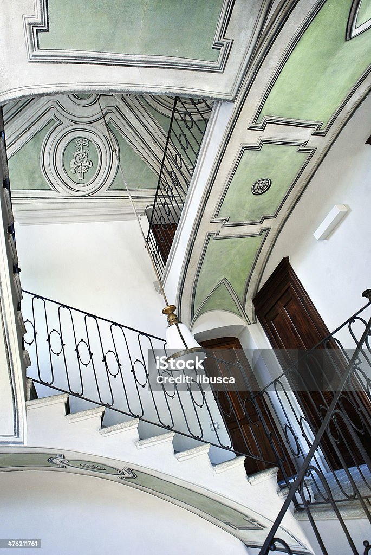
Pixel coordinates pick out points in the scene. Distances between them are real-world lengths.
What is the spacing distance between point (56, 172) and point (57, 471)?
4461mm

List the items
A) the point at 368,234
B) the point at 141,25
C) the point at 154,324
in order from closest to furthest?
the point at 141,25
the point at 368,234
the point at 154,324

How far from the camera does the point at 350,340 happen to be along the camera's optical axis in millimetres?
4039

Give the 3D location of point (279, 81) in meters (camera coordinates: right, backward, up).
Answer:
(0.80, -3.43, 1.68)

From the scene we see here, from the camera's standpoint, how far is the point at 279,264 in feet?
17.0

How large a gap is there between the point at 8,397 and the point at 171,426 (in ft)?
6.51

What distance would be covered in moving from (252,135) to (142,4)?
1494mm

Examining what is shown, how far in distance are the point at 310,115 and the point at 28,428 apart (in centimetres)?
380

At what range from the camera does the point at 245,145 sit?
3.86 m

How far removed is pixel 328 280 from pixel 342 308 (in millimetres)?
368

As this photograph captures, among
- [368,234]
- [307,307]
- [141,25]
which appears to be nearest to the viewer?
[141,25]

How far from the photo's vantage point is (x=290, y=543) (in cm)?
363

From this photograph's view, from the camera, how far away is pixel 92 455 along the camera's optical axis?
11.3ft

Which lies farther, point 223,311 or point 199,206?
point 223,311

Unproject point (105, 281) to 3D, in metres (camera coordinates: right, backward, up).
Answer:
(-1.17, -5.90, -0.05)

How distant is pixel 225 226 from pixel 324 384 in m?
2.06

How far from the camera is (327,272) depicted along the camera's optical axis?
4.42 meters

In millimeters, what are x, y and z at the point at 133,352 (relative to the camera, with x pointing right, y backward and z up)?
(-681, -5234, -975)

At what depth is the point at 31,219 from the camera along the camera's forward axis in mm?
6219

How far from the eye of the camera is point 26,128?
6129 millimetres

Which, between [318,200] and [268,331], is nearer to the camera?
[318,200]

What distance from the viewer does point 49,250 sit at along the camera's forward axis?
5.99 meters

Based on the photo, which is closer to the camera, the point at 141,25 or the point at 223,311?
the point at 141,25
